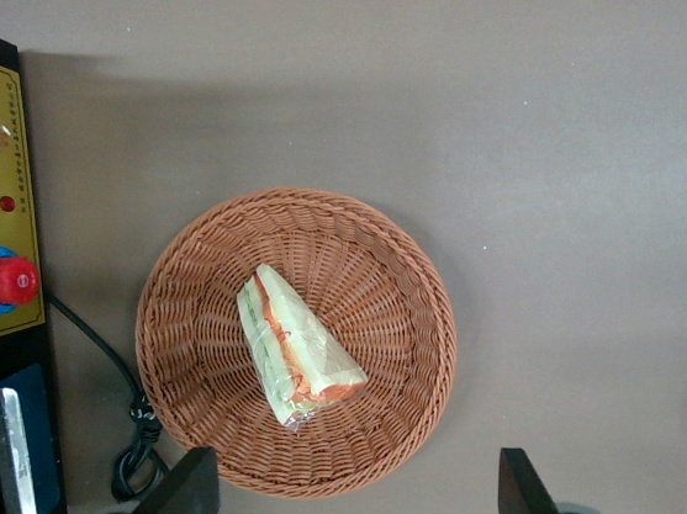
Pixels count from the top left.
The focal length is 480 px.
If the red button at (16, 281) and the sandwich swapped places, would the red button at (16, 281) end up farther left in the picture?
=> no
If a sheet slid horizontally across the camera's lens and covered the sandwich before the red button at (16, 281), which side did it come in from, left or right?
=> right
